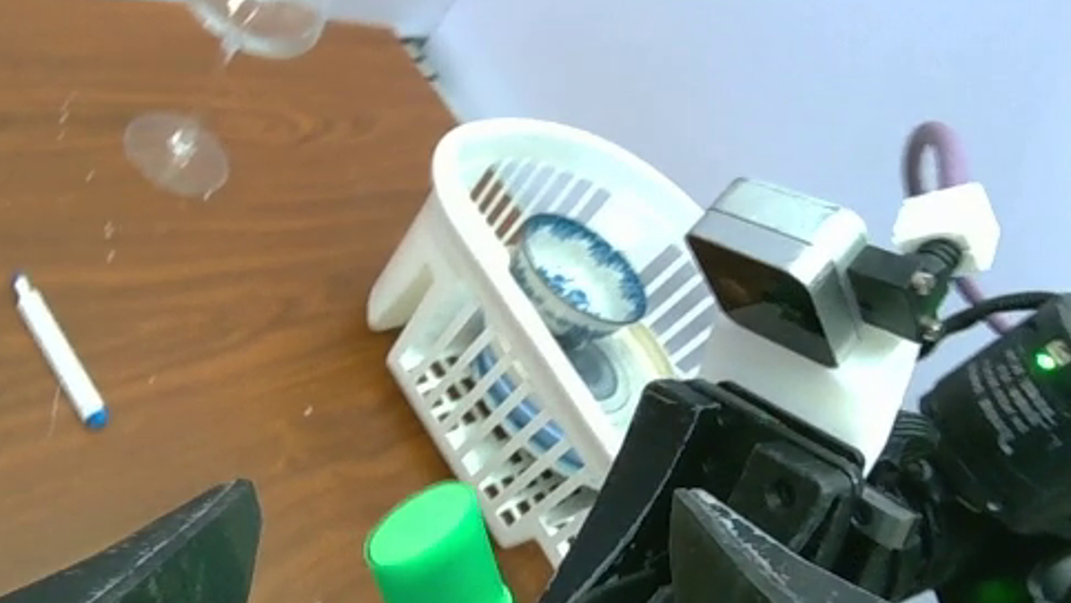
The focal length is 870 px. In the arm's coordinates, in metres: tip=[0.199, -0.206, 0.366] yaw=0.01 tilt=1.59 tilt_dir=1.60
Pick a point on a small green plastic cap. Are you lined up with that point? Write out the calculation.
Small green plastic cap: at (446, 599)
Going straight down, the gripper lands at: (398, 563)
Gap right in the picture: about 0.014 m
Gap up in the picture: about 0.000 m
Picture right, in the arm's axes = (cos(yaw), sin(yaw)) = (cos(0.01), sin(0.01)) = (1.000, 0.010)
Picture up, in the arm's axes = (-sin(yaw), cos(yaw)) = (-0.010, 1.000)
Move = gap right * picture right + gap up * picture up = 0.014 * (1.000, 0.010) + 0.000 * (-0.010, 1.000) = (0.014, 0.000) m
Target = tip + move = (0.199, -0.206) + (0.014, 0.000) = (0.213, -0.206) m
Distance to move = sqrt(0.014^2 + 0.000^2) = 0.014 m
Lined up (within 0.02 m)? 0.014 < 0.02, so yes
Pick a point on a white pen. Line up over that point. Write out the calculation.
White pen: at (54, 344)
Going straight down, the gripper lands at: (398, 563)
Gap right in the picture: about -0.084 m
Gap up in the picture: about 0.274 m
Picture right, in the arm's axes = (cos(yaw), sin(yaw)) = (cos(0.01), sin(0.01)) = (1.000, 0.010)
Picture up, in the arm's axes = (-sin(yaw), cos(yaw)) = (-0.010, 1.000)
Move = gap right * picture right + gap up * picture up = -0.084 * (1.000, 0.010) + 0.274 * (-0.010, 1.000) = (-0.087, 0.273) m
Target = tip + move = (0.199, -0.206) + (-0.087, 0.273) = (0.112, 0.067) m
Distance to move = sqrt((-0.087)^2 + 0.273^2) = 0.287 m
Lined up before moving (within 0.02 m)? 0.287 >= 0.02, so no
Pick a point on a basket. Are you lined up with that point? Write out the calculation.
Basket: at (517, 424)
Going straight down, the gripper lands at: (398, 563)
Gap right in the picture: about 0.193 m
Gap up in the picture: about 0.283 m
Picture right, in the arm's axes = (cos(yaw), sin(yaw)) = (cos(0.01), sin(0.01)) = (1.000, 0.010)
Picture up, in the arm's axes = (-sin(yaw), cos(yaw)) = (-0.010, 1.000)
Move = gap right * picture right + gap up * picture up = 0.193 * (1.000, 0.010) + 0.283 * (-0.010, 1.000) = (0.190, 0.285) m
Target = tip + move = (0.199, -0.206) + (0.190, 0.285) = (0.389, 0.079) m
Distance to move = sqrt(0.190^2 + 0.285^2) = 0.343 m
Lined up (within 0.02 m)? 0.343 >= 0.02, so no
